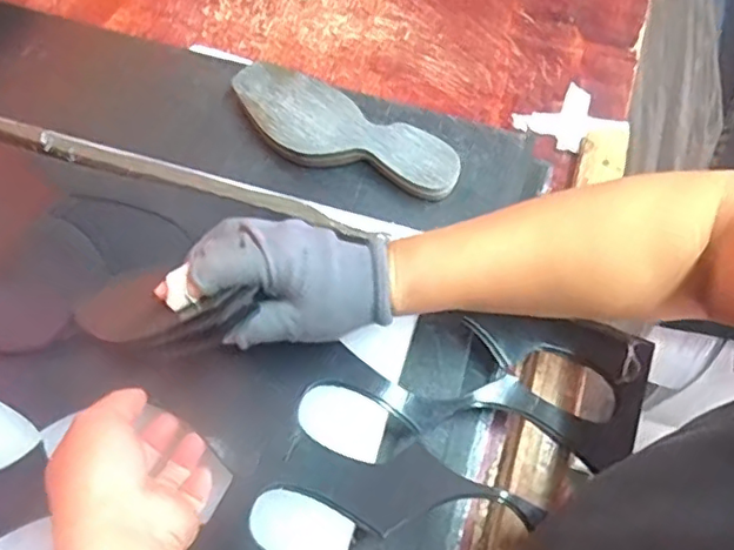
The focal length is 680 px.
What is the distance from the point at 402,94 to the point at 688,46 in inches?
30.49

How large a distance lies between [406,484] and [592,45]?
428 mm

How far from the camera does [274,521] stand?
0.383m

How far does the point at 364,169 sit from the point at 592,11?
27.5 centimetres

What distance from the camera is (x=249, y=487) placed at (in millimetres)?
388

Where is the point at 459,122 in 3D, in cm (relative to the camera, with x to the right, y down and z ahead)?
(7.6, -12.6, 56.3)

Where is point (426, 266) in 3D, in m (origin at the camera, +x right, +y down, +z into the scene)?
(0.034, -0.005, 0.397)

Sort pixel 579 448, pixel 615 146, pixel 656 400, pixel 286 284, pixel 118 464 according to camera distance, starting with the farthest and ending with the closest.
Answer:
pixel 656 400
pixel 615 146
pixel 579 448
pixel 286 284
pixel 118 464

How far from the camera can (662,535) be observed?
21.9 centimetres

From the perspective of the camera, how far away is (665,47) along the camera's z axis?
1280mm

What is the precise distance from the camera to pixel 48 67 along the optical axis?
1.939ft

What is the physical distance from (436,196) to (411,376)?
0.141 meters

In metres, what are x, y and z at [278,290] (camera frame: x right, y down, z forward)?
(-0.050, 0.009, 0.386)

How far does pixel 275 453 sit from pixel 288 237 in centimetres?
12.6

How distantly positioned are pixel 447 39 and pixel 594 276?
0.326 meters

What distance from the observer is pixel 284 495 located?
38.9cm

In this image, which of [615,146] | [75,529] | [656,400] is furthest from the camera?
[656,400]

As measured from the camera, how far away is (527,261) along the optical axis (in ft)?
1.246

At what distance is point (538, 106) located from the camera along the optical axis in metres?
0.579

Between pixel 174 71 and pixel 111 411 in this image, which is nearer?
pixel 111 411

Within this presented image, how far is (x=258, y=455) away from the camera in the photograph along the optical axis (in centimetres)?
39.4

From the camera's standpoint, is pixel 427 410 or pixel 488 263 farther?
pixel 427 410

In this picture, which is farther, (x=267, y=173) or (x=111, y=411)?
(x=267, y=173)
